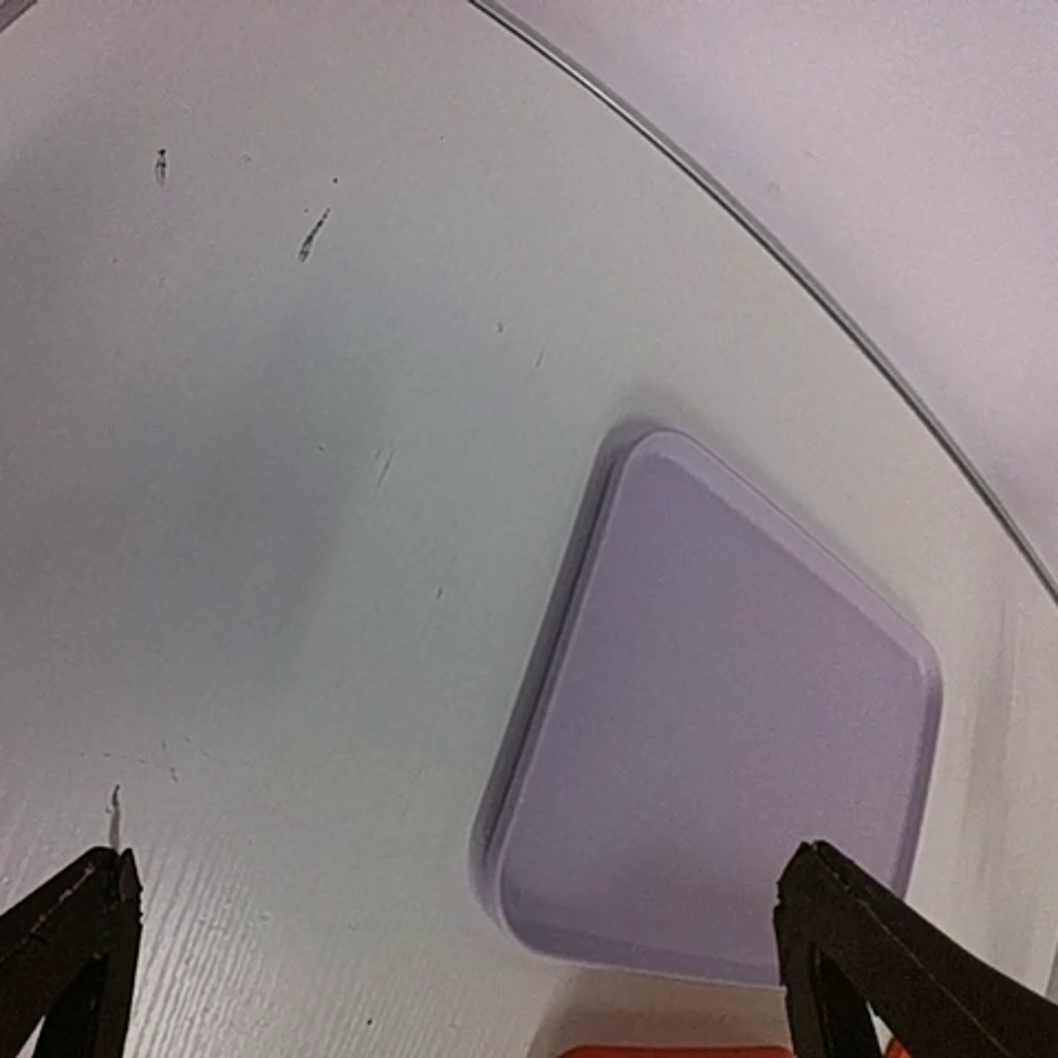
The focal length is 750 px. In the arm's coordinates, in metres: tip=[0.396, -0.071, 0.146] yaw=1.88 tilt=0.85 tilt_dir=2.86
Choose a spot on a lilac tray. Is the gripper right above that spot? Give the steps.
Lilac tray: pixel (737, 710)
Where the gripper would land: (211, 784)
Gap right in the picture ≈ 0.229 m
Gap up in the picture ≈ 0.017 m
Picture right, in the arm's axes = (cos(yaw), sin(yaw)) = (cos(1.88), sin(1.88)) = (-0.304, 0.953)
Picture up, in the arm's axes = (-sin(yaw), cos(yaw)) = (-0.953, -0.304)
Move = gap right * picture right + gap up * picture up = 0.229 * (-0.304, 0.953) + 0.017 * (-0.953, -0.304) = (-0.086, 0.213) m
New position = tip + move = (0.396, -0.071) + (-0.086, 0.213) = (0.310, 0.142) m
Distance to move = sqrt((-0.086)^2 + 0.213^2) = 0.230 m
Lined up (within 0.02 m)? 0.230 >= 0.02, so no
